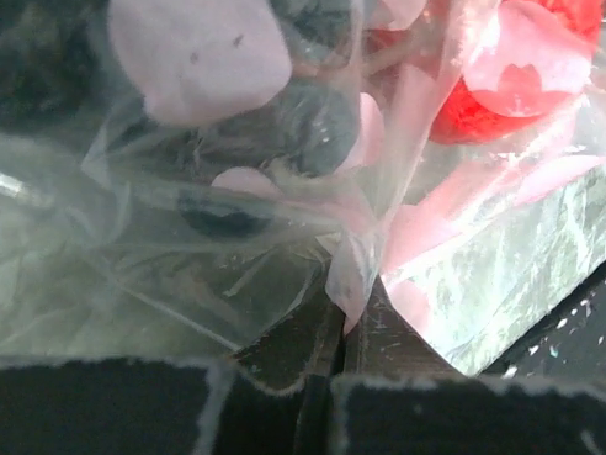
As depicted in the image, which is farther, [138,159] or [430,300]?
[430,300]

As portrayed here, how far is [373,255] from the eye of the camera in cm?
13.9

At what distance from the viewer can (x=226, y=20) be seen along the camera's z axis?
84mm

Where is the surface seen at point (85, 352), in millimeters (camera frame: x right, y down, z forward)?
(-45, 26, 121)

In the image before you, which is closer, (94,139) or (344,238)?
(94,139)

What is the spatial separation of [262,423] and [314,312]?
59mm

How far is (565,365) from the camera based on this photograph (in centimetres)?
23.1

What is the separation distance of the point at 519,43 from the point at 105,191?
0.094 metres

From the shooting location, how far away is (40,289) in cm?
11.4

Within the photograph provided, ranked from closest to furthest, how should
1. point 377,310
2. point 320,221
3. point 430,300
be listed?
point 377,310, point 320,221, point 430,300

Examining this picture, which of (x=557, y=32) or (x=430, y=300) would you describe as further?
(x=430, y=300)

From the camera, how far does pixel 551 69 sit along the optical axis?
113 millimetres

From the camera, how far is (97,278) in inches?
4.72

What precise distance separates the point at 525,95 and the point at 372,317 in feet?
0.205

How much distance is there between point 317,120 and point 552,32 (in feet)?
0.187

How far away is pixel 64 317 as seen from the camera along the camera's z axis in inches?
4.63

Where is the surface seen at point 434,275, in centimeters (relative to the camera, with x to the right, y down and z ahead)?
(4.4, 1.6, 17.6)

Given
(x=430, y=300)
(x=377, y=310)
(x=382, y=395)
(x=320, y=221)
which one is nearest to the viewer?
(x=382, y=395)

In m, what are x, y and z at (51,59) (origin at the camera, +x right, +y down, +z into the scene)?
(-0.046, -0.031, 0.104)

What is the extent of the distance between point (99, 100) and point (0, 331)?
0.049m

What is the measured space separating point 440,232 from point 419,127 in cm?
4.4

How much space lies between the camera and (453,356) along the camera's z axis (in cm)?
18.8

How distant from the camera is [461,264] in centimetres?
18.3
